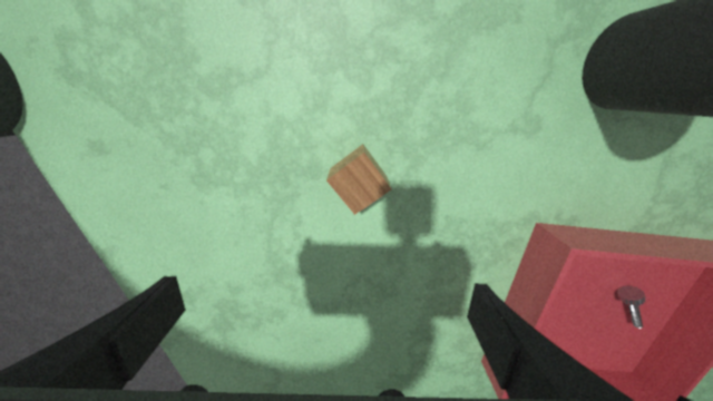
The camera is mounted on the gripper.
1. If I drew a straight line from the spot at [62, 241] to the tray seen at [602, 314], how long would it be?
1.891 meters
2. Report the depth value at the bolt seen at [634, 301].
0.262 meters
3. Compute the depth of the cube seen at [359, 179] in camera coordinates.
0.201 meters
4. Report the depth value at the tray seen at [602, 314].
0.291 meters
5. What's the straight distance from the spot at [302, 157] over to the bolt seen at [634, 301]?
0.340 meters
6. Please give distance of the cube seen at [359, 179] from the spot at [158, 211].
0.190 meters
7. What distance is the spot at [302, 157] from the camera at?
0.230 meters
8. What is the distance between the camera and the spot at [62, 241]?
1.264 meters
